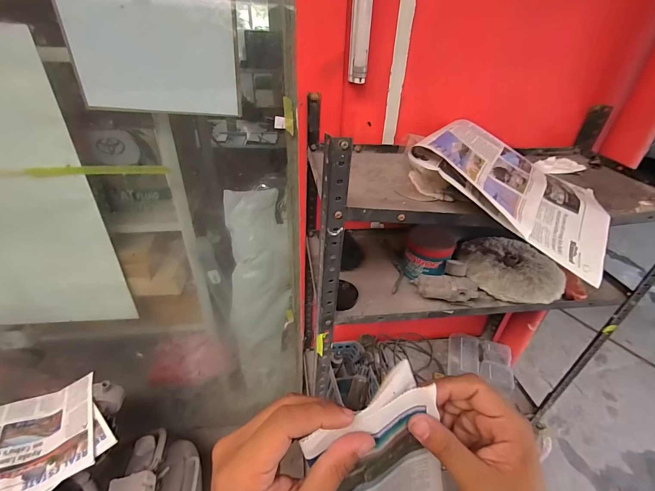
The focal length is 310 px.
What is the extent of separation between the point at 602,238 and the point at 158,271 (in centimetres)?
102.8

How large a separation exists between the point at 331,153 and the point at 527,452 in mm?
347

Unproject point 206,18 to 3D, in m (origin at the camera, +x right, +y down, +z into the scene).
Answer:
(-0.218, -0.409, 0.565)

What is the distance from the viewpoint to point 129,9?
0.548 meters

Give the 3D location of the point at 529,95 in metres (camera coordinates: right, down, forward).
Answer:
(0.483, -0.358, 0.751)

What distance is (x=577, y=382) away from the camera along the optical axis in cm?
180.3

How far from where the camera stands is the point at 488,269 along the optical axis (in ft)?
2.246

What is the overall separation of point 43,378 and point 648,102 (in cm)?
189.3

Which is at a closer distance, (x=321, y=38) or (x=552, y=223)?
(x=552, y=223)

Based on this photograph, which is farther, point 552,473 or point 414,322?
point 552,473

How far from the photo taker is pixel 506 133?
31.28 inches

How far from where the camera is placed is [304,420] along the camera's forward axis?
0.195 m

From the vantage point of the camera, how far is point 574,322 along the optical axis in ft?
6.819

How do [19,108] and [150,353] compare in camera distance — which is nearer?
[19,108]

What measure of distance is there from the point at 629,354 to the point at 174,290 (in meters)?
2.379

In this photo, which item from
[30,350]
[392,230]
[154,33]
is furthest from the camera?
[30,350]

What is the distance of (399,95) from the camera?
669 millimetres

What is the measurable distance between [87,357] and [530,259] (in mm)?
1395

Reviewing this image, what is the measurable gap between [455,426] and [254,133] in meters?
2.719

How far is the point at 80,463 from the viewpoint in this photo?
0.696m

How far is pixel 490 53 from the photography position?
28.58 inches

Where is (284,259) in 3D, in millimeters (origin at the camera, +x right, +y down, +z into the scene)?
(-131, 45, 959)

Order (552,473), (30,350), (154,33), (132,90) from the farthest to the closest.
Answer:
(552,473) > (30,350) > (132,90) > (154,33)
